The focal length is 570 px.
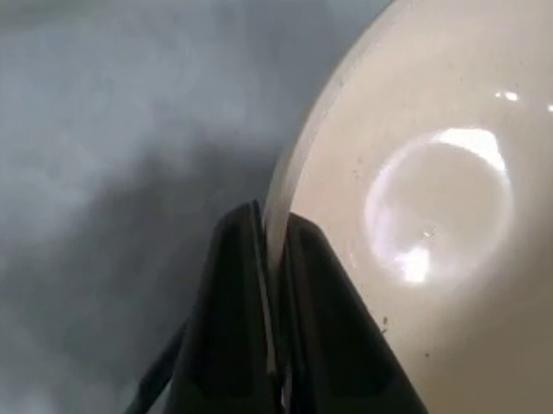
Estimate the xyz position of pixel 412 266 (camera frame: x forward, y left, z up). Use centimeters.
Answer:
(16.3, -3.8, -1.7)

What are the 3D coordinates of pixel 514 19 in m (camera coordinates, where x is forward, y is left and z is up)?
(0.137, -0.054, 0.043)

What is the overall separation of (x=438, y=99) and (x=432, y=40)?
19mm

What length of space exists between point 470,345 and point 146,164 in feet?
1.819

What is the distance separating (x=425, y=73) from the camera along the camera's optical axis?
14.1 centimetres

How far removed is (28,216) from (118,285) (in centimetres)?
13.6

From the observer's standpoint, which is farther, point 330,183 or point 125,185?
point 125,185

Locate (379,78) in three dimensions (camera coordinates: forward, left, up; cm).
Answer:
(13.3, -2.3, 2.9)

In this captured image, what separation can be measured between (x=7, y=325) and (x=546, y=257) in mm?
655

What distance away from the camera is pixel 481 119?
6.14 inches

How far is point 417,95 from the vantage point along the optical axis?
0.476ft

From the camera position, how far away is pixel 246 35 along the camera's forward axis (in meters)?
0.679

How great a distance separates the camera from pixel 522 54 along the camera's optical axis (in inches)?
5.72

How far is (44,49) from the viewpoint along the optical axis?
631mm

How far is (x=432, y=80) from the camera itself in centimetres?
14.4

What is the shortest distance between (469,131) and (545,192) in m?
0.030

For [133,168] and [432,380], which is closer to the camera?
[432,380]

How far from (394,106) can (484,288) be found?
0.209 ft

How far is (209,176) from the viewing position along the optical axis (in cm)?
69.0

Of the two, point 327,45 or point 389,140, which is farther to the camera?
point 327,45

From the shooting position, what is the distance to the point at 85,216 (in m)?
0.662
